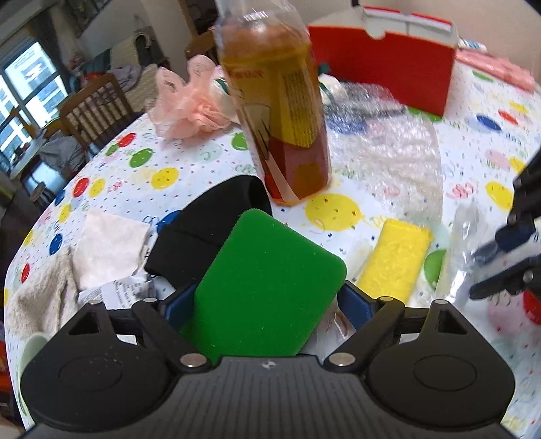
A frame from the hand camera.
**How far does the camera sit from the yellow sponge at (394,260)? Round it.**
about 16 cm

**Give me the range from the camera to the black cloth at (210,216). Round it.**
about 22 cm

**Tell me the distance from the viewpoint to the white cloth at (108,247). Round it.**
about 24 cm

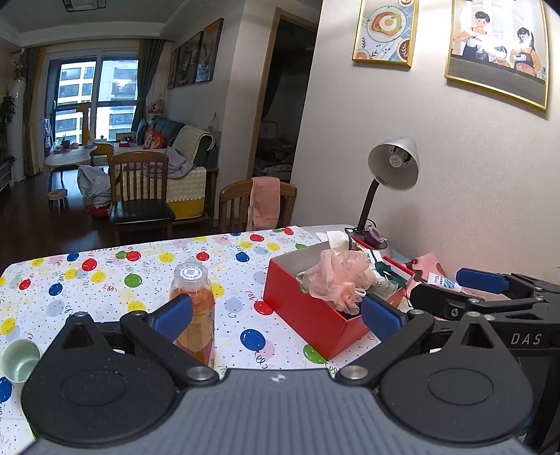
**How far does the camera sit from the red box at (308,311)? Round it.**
about 46 cm

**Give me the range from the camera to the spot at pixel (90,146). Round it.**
about 305 cm

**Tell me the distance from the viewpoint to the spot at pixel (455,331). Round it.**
about 7 cm

